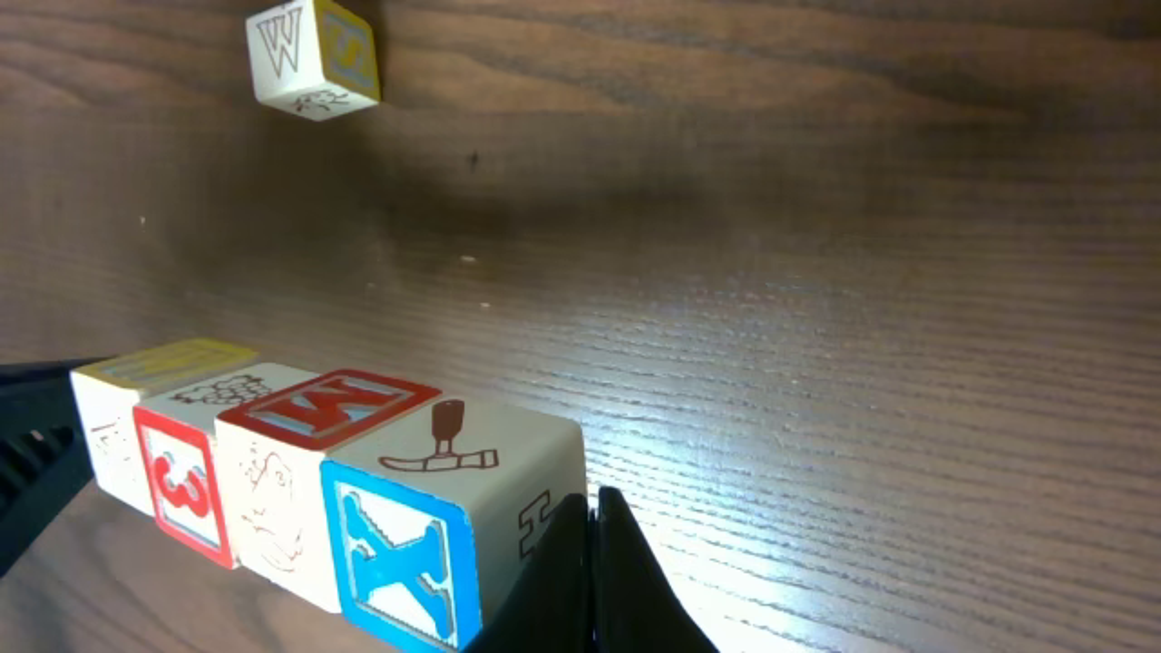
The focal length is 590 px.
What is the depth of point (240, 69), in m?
0.242
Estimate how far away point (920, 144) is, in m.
0.160
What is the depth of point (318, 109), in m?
0.214
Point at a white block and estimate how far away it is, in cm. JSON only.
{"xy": [312, 42], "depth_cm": 19.0}
